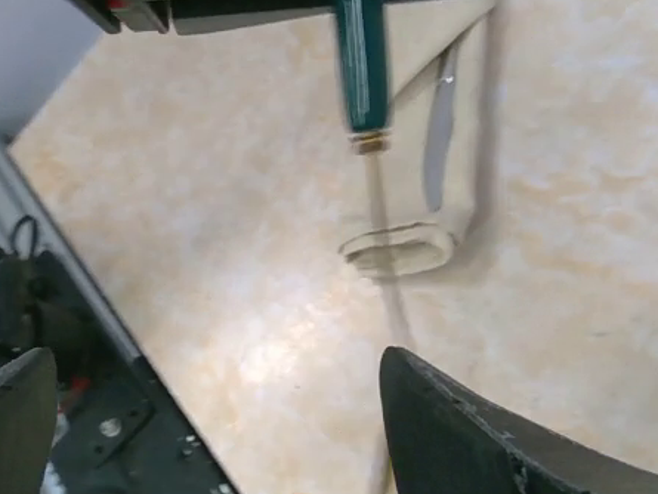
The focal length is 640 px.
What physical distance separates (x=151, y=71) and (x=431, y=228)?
331 mm

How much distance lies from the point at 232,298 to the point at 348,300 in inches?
3.59

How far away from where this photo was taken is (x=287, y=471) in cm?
41.7

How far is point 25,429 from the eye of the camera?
0.375 ft

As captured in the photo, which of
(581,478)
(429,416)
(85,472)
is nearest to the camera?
(581,478)

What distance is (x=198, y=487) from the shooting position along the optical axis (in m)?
0.433

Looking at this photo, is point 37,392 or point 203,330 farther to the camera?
point 203,330

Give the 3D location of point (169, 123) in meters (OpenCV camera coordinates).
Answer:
(-0.141, -0.109, 0.554)

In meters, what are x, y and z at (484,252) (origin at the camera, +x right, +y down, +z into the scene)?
(0.095, 0.004, 0.417)

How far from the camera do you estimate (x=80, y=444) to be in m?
0.471

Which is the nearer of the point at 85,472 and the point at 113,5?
the point at 113,5

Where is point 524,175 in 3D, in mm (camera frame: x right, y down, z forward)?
(120, -44, 423)

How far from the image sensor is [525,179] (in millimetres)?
422

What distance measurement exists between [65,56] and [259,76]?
283 millimetres

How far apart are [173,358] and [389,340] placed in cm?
16.8

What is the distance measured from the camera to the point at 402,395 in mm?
132

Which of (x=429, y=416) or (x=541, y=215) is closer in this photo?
(x=429, y=416)

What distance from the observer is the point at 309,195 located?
1.565 feet

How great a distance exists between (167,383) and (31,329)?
0.108 m

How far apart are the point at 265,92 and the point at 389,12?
0.367ft

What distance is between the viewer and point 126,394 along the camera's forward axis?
0.472 m

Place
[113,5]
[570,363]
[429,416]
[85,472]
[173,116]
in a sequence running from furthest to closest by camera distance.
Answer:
[173,116], [85,472], [570,363], [113,5], [429,416]

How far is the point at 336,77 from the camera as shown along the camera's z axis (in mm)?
501
